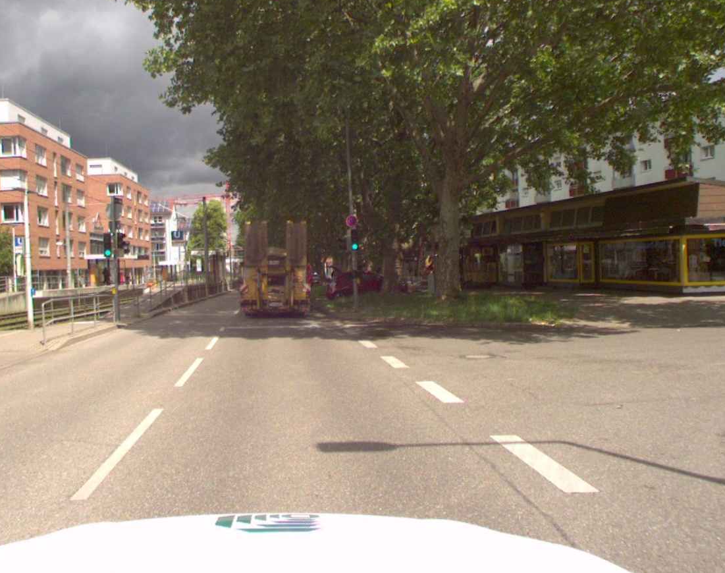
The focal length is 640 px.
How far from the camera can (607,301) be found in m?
22.4

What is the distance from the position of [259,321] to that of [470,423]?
51.4 ft

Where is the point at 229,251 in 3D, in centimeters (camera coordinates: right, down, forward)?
(-1459, -362, 6642)

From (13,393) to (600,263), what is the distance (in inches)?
973

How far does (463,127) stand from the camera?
21.7 metres

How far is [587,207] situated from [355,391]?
24.0 meters

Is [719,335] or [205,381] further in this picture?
[719,335]

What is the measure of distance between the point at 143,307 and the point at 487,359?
18.7 m

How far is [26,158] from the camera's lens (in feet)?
166

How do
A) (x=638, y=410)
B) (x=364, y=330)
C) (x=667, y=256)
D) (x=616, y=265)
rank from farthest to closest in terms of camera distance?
(x=616, y=265), (x=667, y=256), (x=364, y=330), (x=638, y=410)

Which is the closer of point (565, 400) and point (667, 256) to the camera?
point (565, 400)

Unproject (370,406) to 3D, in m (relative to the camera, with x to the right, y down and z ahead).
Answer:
(0.02, 1.34, 7.45)

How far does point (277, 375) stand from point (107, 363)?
11.4 feet

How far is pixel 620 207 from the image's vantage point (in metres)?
27.6

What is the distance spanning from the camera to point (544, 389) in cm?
847

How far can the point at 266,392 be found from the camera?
26.9 ft

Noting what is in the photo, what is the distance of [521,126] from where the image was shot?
20.3 m

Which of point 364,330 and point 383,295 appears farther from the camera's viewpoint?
point 383,295

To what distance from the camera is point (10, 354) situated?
11.9 metres

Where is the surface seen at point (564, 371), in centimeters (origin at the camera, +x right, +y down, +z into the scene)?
(279, 119, 989)

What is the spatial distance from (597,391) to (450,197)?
561 inches

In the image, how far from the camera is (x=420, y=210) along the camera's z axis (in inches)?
1139

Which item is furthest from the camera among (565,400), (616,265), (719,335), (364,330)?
(616,265)
